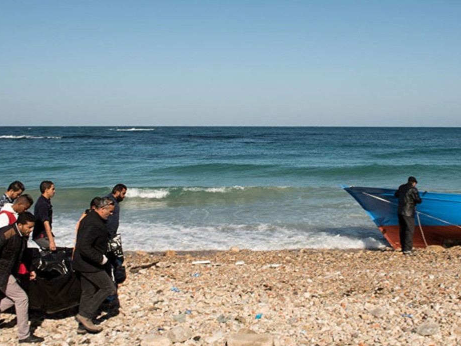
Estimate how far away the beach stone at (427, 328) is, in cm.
556.6
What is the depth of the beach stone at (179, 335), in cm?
551.6
